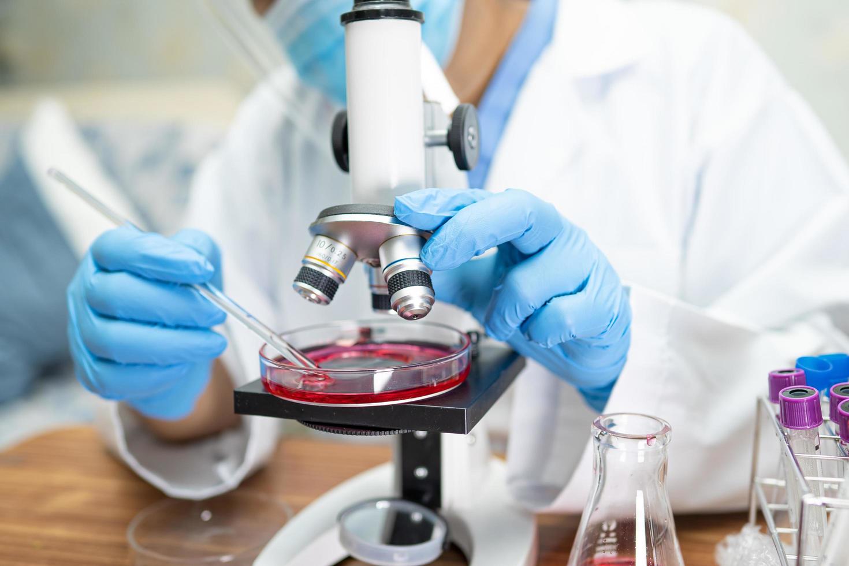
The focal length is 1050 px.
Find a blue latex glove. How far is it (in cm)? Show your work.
Pixel: (527, 281)
Edges: (415, 191), (624, 364)
Apparent size = sqrt((624 - 415)^2 + (364 - 191)^2) = 271 px
True size ≈ 12.1 cm
Depth = focal length * true size / apparent size = 1050 * 12.1 / 271 = 46.9 cm
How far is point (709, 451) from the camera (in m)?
0.548
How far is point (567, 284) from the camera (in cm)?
47.1
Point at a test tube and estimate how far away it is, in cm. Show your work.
Pixel: (802, 445)
Edges: (805, 372), (812, 555)
Apparent size = sqrt((812 - 805)^2 + (555 - 372)^2) = 183 px
True size ≈ 7.3 cm
Depth = focal length * true size / apparent size = 1050 * 7.3 / 183 = 41.9 cm
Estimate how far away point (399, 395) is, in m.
0.433
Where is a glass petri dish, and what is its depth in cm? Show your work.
Pixel: (368, 363)
Edges: (261, 372), (470, 354)
Apparent size = sqrt((470 - 261)^2 + (372 - 354)^2) = 210 px
True size ≈ 9.1 cm
Depth = focal length * true size / apparent size = 1050 * 9.1 / 210 = 45.5 cm
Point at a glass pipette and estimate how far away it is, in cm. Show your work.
Pixel: (200, 287)
Edges: (48, 170), (315, 365)
Apparent size = sqrt((315 - 48)^2 + (365 - 170)^2) = 331 px
True size ≈ 15.2 cm
Depth = focal length * true size / apparent size = 1050 * 15.2 / 331 = 48.2 cm
